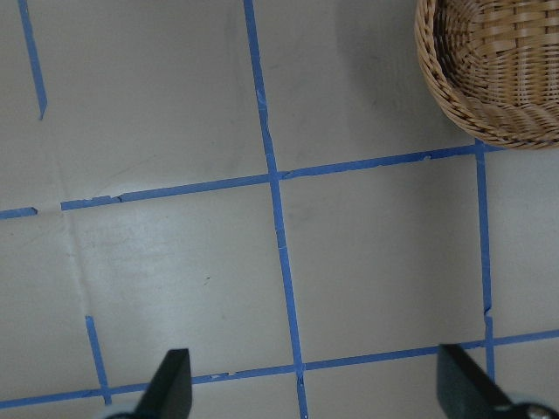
From where this photo was taken, how far away is the spot at x=493, y=28?
1. 42 cm 2. 24 cm
Answer: 1
From where this photo was taken, how far away is the spot at x=327, y=282?
1. 106 cm 2. 22 cm 3. 48 cm
Answer: 3
From where this photo was taken, how far away is the spot at x=72, y=356?
1. 77 cm 2. 50 cm 3. 33 cm
Answer: 2
From where this photo was taken, how far away is the spot at x=229, y=85?
1. 45 cm 2. 72 cm
Answer: 1
From where this photo was taken, how far away is the spot at x=16, y=130?
1. 46 cm 2. 197 cm 3. 22 cm 4. 95 cm
Answer: 1
